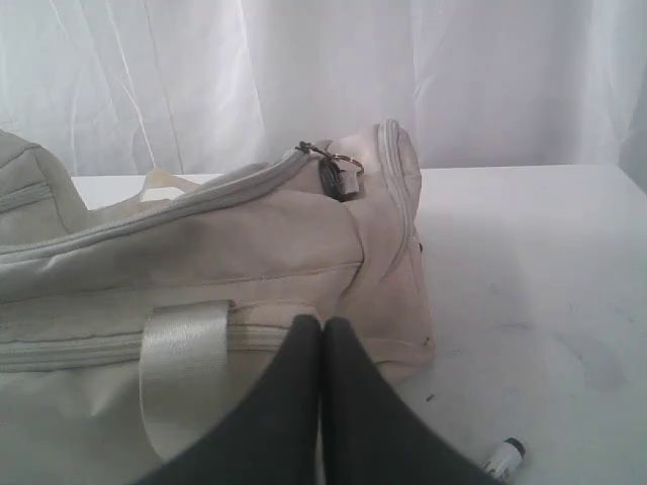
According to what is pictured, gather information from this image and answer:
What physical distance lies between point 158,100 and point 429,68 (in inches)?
17.47

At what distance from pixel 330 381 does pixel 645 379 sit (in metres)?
0.350

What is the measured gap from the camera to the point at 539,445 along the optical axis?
310 millimetres

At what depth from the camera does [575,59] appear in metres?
0.687

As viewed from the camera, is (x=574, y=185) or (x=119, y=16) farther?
(x=119, y=16)

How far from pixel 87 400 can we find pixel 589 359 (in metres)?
0.334

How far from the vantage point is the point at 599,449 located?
30.4 cm

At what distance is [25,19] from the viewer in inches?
32.00

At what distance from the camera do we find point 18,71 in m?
0.861

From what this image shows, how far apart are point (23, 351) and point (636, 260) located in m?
0.497

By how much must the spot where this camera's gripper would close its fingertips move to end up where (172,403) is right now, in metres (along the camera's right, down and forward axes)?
(-0.066, 0.048, 0.102)

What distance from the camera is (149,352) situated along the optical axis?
8.91 inches

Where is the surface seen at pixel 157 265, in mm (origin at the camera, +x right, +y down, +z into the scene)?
(-84, 22, 256)

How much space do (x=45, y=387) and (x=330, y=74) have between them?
24.12 inches

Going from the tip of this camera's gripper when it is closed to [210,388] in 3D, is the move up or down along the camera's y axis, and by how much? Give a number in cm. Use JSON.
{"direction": "down", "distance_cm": 4.2}

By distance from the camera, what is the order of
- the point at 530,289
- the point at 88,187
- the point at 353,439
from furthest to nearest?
the point at 88,187, the point at 530,289, the point at 353,439

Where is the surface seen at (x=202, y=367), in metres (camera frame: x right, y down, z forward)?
(-0.053, 0.064, 0.222)

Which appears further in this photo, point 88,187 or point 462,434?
point 88,187

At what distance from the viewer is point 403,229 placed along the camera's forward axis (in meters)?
0.303

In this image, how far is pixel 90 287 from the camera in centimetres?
25.0

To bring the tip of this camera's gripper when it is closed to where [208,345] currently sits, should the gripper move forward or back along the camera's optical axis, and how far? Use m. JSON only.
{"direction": "forward", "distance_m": 0.105}

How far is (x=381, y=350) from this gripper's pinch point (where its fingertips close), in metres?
0.239

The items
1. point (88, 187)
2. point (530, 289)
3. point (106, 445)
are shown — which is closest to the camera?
point (106, 445)

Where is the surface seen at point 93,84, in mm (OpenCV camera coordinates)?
(-384, -233, 846)

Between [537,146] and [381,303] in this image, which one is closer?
[381,303]

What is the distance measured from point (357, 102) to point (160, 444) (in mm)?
621

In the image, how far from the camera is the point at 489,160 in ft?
2.524
